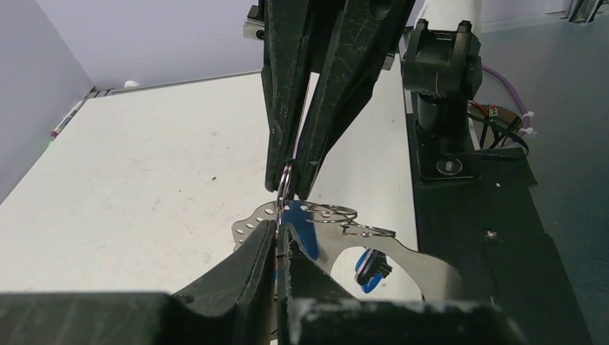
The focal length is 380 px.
Give the depth of the point at 341,213 relative to the camera. Use a full sentence.
=> Looking through the camera, the point at 341,213 is about 0.160 m away.
The point at 301,90 and the point at 111,108: which one is nearer to the camera? Use a full sentence.
=> Of the point at 301,90 and the point at 111,108, the lower depth value goes to the point at 301,90.
With the point at 573,72 as zero, what's the depth of the point at 135,22? Use a full sentence.
=> The distance from the camera to the point at 135,22 minus the distance to the point at 573,72 comes out to 0.231 m.
Give me the range from the camera to the point at 429,184. Use a full sentence.
=> From the lens, the point at 429,184 is about 0.476 m away.
Give me the direct distance from the point at 111,108 to the point at 573,72. Use a full sentence.
=> Measured in 3D, the distance from the point at 111,108 to the point at 573,72 is 0.852 m.
the depth at the point at 191,96? Use a full sentence.
=> The point at 191,96 appears at a camera distance of 0.766 m.
